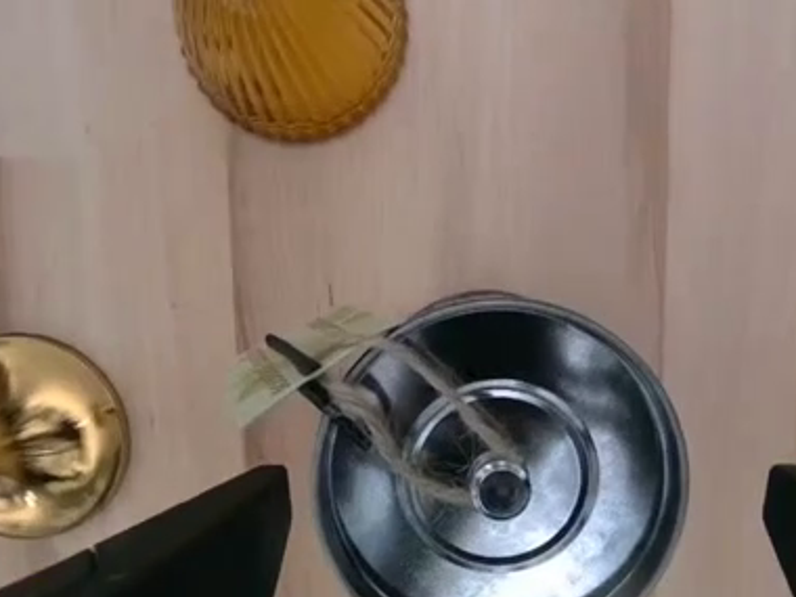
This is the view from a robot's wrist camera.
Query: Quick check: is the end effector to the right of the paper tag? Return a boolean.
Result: True
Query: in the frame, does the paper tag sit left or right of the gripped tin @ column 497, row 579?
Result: Left
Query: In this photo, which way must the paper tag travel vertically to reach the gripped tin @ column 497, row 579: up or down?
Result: Down
